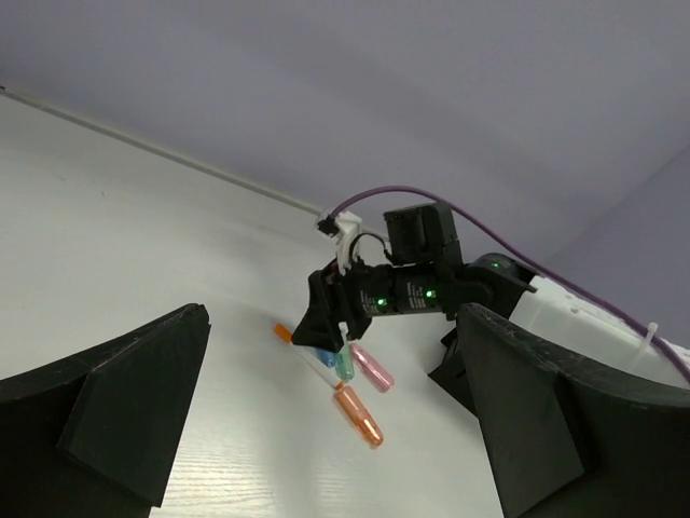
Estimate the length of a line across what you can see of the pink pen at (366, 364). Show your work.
Physical size ≈ 7.9 cm
Opposite edges: (351, 348), (389, 387)
Apparent size = √((389 - 351)² + (387 - 348)²) = 54 px
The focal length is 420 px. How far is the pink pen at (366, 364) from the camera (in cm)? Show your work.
Depth = focal length · physical size / apparent size = 420 · 7.9 / 54 = 61.4 cm
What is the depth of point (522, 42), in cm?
69.2
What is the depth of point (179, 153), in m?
0.731
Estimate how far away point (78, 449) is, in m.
0.080
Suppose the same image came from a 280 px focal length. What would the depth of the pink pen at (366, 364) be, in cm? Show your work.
Depth = focal length · physical size / apparent size = 280 · 7.9 / 54 = 41.0 cm
